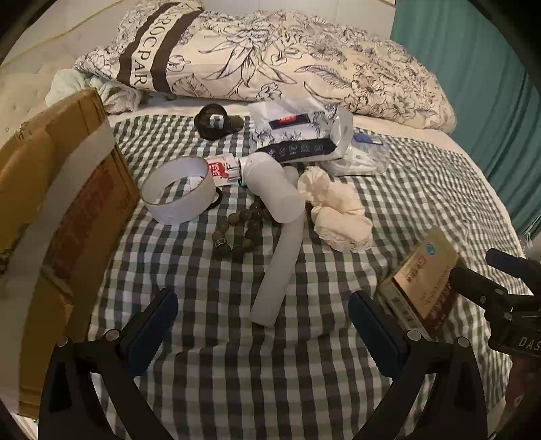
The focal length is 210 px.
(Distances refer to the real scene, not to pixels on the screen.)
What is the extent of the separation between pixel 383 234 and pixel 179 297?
0.22 m

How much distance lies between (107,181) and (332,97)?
17.45 inches

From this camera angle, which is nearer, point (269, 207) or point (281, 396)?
point (281, 396)

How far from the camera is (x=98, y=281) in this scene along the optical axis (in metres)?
0.15

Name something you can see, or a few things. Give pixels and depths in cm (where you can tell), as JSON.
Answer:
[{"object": "bead bracelet", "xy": [242, 230]}, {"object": "bed", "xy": [236, 372], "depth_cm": 12.7}, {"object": "cream cloth", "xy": [338, 213], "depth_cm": 17.3}, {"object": "cardboard box", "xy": [68, 202]}, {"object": "tissue pack", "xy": [300, 135], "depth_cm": 23.3}, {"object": "long white tube", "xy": [282, 260], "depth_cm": 17.9}]

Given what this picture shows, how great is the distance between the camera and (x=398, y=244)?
202 millimetres

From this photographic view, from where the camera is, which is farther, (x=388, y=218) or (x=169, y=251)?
(x=388, y=218)

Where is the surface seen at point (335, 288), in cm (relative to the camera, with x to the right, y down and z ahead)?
(6.2, 4.8, 16.8)

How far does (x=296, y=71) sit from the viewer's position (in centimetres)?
32.8

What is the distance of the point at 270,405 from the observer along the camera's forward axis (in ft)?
0.36

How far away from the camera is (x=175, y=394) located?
0.11 m

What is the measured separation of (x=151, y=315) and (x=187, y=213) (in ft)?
0.44

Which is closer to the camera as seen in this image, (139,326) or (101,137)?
(139,326)

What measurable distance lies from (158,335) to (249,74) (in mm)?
435

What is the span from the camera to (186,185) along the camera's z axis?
0.24m

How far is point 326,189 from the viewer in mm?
183

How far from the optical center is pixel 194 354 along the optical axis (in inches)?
5.16

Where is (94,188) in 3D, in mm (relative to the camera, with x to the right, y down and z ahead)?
(-149, -39, 136)
